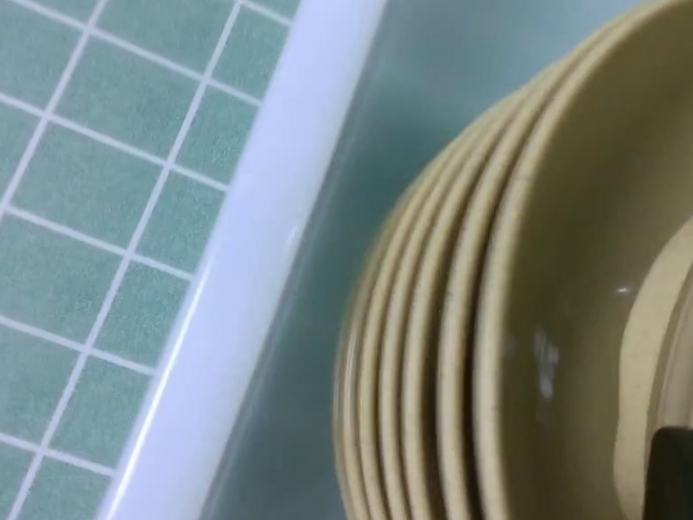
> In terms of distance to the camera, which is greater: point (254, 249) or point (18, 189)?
point (18, 189)
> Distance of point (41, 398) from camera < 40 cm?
yes
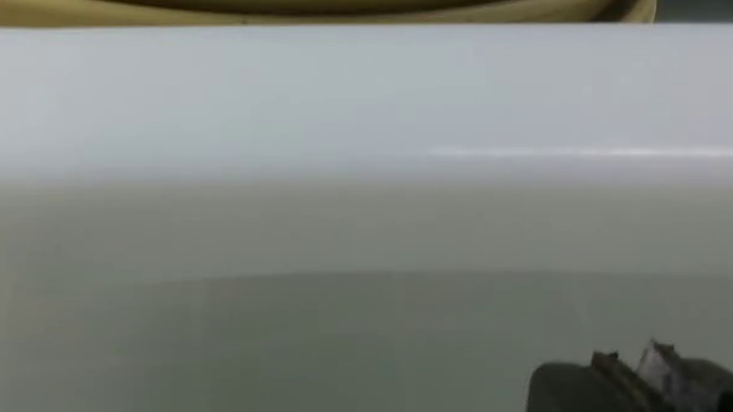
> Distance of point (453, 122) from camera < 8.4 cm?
no
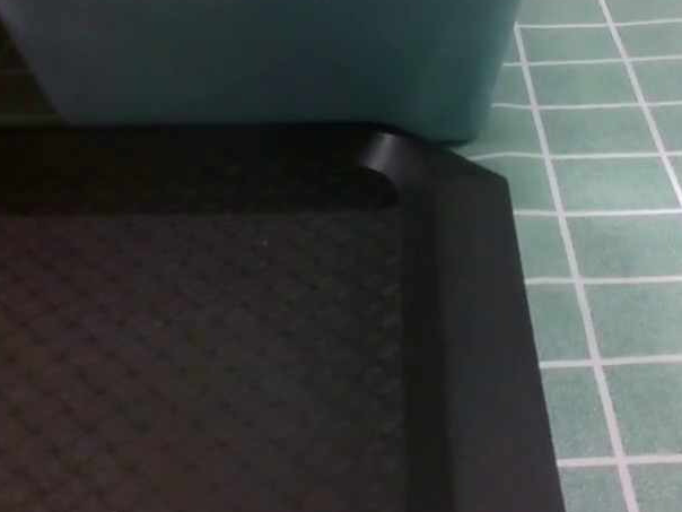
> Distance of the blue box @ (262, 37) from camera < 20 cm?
no
